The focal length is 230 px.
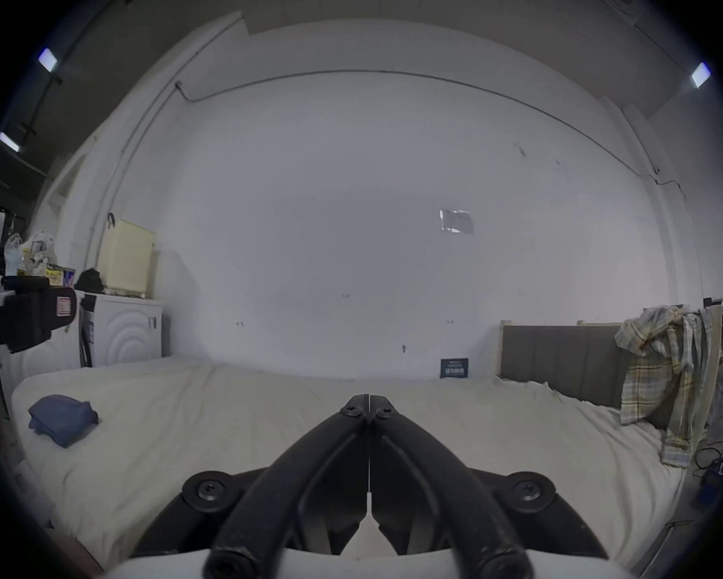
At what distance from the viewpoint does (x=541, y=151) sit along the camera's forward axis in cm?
144.5

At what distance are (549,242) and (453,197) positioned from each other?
84.7 centimetres

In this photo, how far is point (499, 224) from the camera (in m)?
1.33

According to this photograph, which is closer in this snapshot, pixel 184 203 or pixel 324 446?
pixel 324 446

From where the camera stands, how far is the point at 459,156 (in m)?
1.41

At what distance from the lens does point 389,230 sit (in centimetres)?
132.3

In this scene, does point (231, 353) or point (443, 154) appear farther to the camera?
point (443, 154)

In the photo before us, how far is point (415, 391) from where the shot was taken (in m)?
0.92

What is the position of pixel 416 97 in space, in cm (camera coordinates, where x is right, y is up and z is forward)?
(46.5, 169.5, 150.9)

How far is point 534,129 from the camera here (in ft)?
4.91

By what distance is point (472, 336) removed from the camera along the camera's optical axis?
48.52 inches

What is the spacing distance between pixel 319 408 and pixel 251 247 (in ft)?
3.46

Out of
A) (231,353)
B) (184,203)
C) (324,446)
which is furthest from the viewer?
(184,203)

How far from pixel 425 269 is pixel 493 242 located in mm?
527

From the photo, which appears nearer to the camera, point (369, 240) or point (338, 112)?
point (369, 240)

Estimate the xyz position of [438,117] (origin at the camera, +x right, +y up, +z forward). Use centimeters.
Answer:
(61.5, 141.8, 146.8)

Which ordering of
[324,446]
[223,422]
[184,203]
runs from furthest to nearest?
1. [184,203]
2. [223,422]
3. [324,446]

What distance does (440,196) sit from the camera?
1357 mm

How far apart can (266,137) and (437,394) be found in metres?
2.02

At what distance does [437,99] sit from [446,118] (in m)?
0.30

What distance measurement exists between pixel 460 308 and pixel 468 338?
0.19 meters

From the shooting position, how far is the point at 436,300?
1266 millimetres

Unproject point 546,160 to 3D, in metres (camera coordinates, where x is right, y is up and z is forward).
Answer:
(1.696, 1.225, 1.431)
